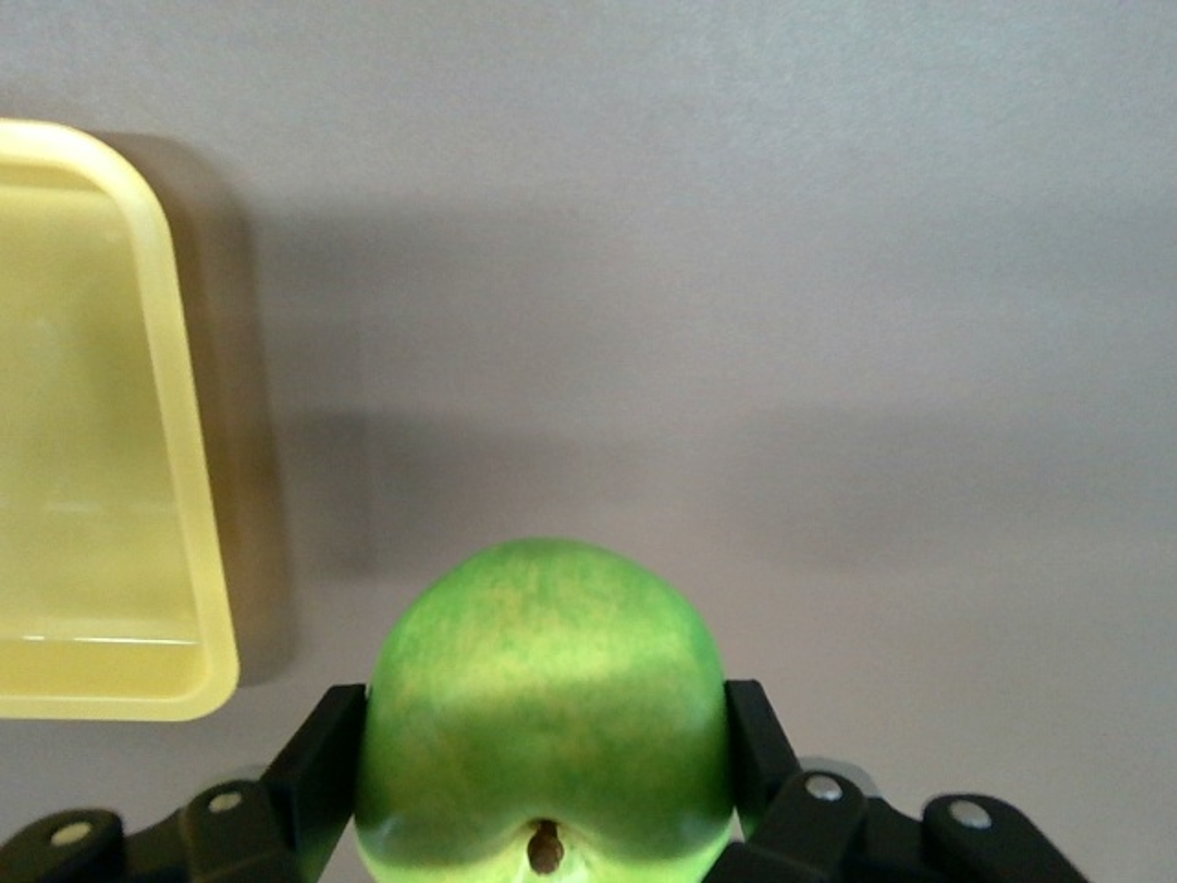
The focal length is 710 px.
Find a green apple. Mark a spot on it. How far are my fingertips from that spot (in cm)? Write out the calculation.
Where the fingertips would meet: pixel (545, 703), depth ≈ 16.4 cm
Green apple: pixel (545, 734), depth ≈ 12.4 cm
Forward = object depth − fingertip depth = 12.4 − 16.4 = -4.0 cm
Right of the fingertips ≈ 0.3 cm
Down from the fingertips ≈ -0.9 cm
Total distance = √(forward² + right² + down²) = √((-4.0)² + 0.3² + (-0.9)²) = 4.1 cm
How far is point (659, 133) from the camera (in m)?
0.27
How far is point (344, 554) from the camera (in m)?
0.34
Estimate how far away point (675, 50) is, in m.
0.26
